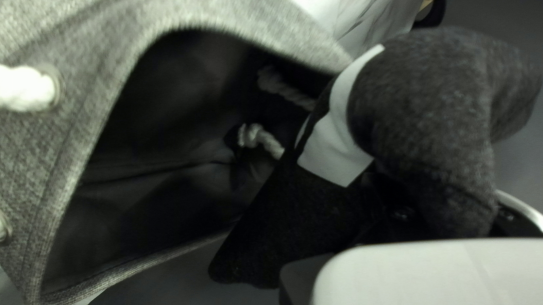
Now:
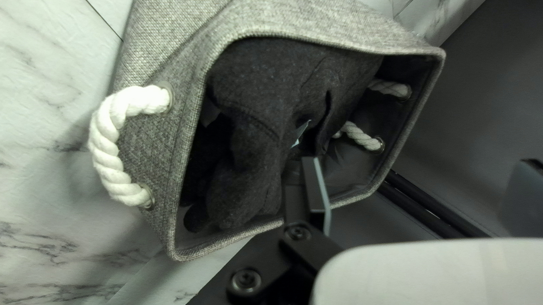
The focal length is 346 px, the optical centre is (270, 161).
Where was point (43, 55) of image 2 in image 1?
out of view
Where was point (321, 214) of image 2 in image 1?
on the gripper
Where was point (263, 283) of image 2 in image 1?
on the gripper
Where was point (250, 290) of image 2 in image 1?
on the gripper
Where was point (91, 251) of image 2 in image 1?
out of view
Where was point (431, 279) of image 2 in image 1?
on the gripper
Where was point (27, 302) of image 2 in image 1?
out of view
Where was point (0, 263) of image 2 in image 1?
out of view
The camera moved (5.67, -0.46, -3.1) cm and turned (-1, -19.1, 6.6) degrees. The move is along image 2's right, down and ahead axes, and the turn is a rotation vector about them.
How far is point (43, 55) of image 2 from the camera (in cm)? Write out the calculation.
In image 1: out of view, so can't triangulate
Depth ≈ 24.0 cm
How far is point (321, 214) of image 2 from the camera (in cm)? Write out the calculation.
In image 1: it moves with the camera, so can't triangulate
Depth ≈ 11.0 cm
